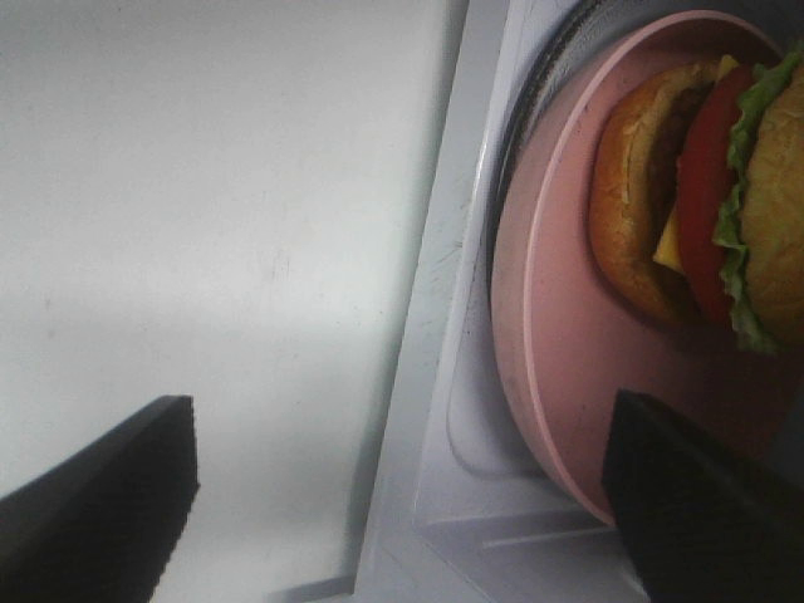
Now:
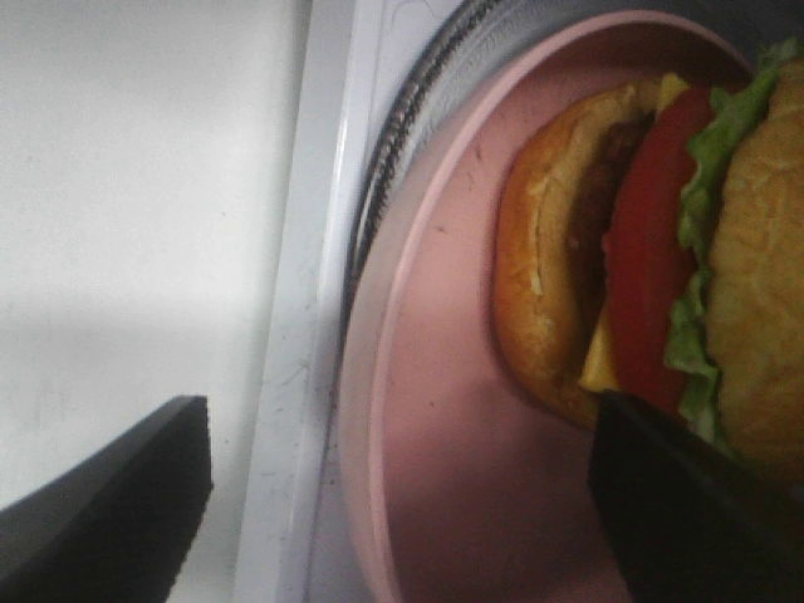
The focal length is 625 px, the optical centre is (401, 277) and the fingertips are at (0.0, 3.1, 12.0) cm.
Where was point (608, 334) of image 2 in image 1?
[676, 224]
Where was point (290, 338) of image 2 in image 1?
[445, 229]
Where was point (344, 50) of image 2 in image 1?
[501, 29]
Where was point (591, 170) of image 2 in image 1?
[668, 119]
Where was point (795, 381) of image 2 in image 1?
[795, 253]
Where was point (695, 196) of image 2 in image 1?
[739, 134]
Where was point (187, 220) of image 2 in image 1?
[368, 147]
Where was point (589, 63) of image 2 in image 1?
[668, 47]
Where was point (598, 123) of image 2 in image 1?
[674, 88]
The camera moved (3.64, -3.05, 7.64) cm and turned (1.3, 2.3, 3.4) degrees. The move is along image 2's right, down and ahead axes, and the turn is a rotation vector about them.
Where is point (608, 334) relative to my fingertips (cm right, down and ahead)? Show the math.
Same point in image 1: (676, 224)
Lens distortion: small
Without the rotation = (676, 224) rotated by (-1.3, -2.3, -3.4) degrees = (643, 224)
Parallax in y = 224 − 334 = -110 px
Pixels from centre = 224 − 277 = -53 px
Depth = (focal length × move down − pixels from centre × move ahead) / parallax = (625 × (-3.05) − (-53) × 7.64) / (-110) = (-1906.25 − (-404.92)) / (-110) = -1501.33 / (-110) = 13.6 cm
Right of the camera = (x − centre x) × depth / focal length = (608 − 401) × 13.6 / 625 = 4.5 cm
Down from the camera = (y − centre y) × depth / focal length = (334 − 277) × 13.6 / 625 = 1.2 cm
Offset = (right, down, depth) − fingertips = (4.5, 1.2, 13.6) − (0.0, 3.1, 12.0) = (4.5, -1.9, 1.6) cm
Between the fingers? no
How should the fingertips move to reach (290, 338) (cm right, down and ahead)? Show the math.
Same point in image 1: (445, 229)
Lens distortion: small
Without the rotation = (445, 229) rotated by (-1.3, -2.3, -3.4) degrees = (417, 242)
Parallax in x = 417 − 290 = 127 px
Pixels from centre = 417 − 401 = 16 px
Depth = (focal length × move right − pixels from centre × move ahead) / parallax = (625 × 3.64 − 16 × 7.64) / 127 = (2275 − 122.24) / 127 = 2152.76 / 127 = 17.0 cm
Right of the camera = (x − centre x) × depth / focal length = (290 − 401) × 17.0 / 625 = -3.0 cm
Down from the camera = (y − centre y) × depth / focal length = (338 − 277) × 17.0 / 625 = 1.7 cm
Offset = (right, down, depth) − fingertips = (-3.0, 1.7, 17.0) − (0.0, 3.1, 12.0) = (-3.0, -1.4, 5.0) cm
Between the fingers? no
